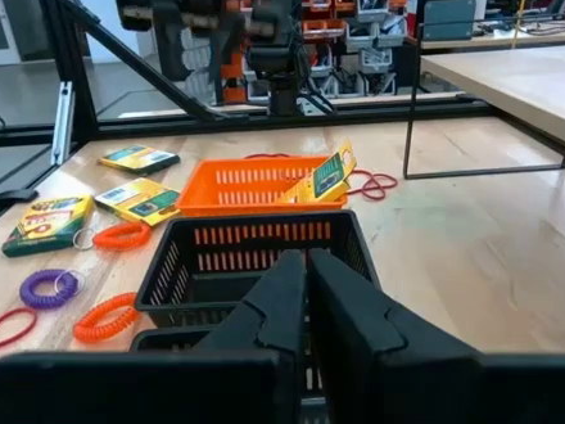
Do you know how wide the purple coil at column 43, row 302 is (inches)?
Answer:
2.0
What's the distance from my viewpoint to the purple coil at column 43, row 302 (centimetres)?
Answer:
34.9
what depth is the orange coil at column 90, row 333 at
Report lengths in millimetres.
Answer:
309
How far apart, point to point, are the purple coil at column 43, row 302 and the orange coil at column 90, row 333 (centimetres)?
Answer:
7.1
